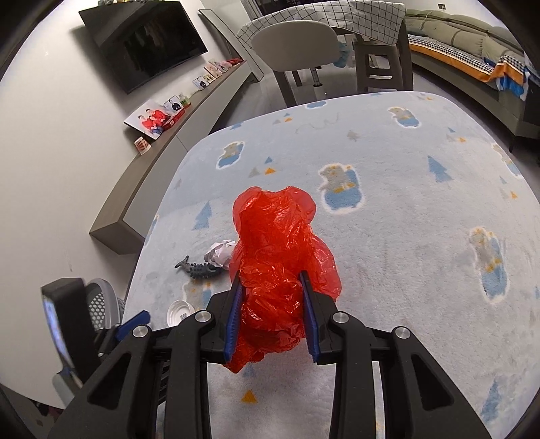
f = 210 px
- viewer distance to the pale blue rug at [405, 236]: 184 millimeters
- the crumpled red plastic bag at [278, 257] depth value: 110 millimeters
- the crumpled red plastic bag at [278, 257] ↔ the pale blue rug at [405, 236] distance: 155 millimeters
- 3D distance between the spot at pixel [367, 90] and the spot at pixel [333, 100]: 1037 millimeters
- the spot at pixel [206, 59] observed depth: 1653 millimeters
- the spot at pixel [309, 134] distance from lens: 339 millimeters
